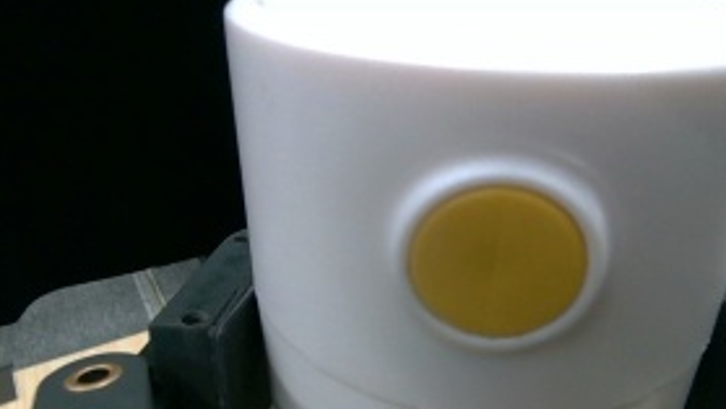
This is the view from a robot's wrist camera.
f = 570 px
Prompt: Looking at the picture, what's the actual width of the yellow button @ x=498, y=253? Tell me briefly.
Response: It measures about 16 mm.

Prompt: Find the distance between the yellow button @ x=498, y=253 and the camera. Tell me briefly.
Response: Around 50 mm.

